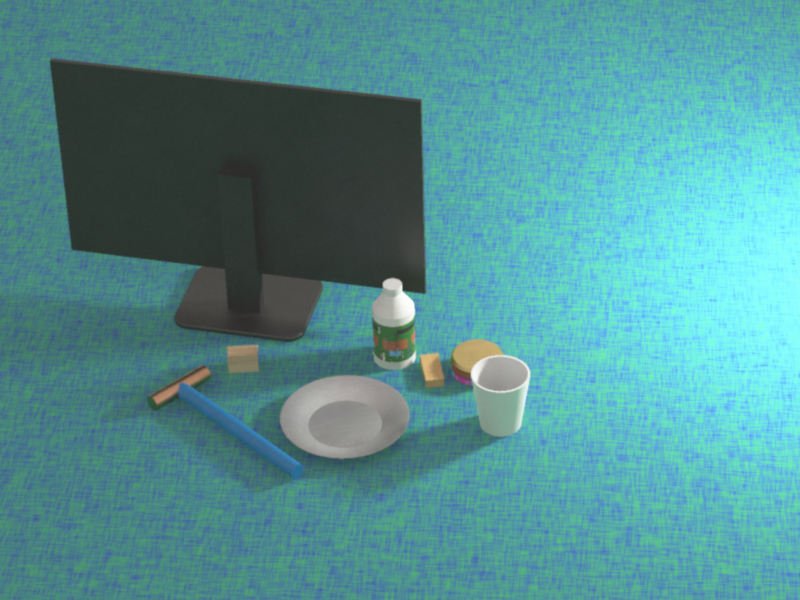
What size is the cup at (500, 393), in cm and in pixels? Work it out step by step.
Actual size ~ 12.4 cm
Edge pixels: (500, 355), (500, 435)
Size in pixels = 435 - 355 = 80 px
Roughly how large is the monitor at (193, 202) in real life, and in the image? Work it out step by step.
Actual size ~ 60.1 cm
Edge pixels: (64, 188), (424, 228)
Size in pixels = sqrt((424 - 64)**2 + (228 - 188)**2) = 362 px
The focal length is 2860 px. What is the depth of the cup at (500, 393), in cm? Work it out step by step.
Depth = focal length * actual size / size in pixels = 2860 * 12.4 / 80 = 443.3 cm
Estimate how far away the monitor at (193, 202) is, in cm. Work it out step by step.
Depth = focal length * actual size / size in pixels = 2860 * 60.1 / 362 = 474.8 cm
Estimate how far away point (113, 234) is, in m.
4.699
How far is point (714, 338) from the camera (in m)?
4.628
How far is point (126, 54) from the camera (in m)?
5.348
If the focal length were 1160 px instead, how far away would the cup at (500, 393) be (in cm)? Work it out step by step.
Depth = focal length * actual size / size in pixels = 1160 * 12.4 / 80 = 179.8 cm
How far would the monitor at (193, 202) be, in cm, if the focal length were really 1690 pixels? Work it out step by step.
Depth = focal length * actual size / size in pixels = 1690 * 60.1 / 362 = 280.6 cm
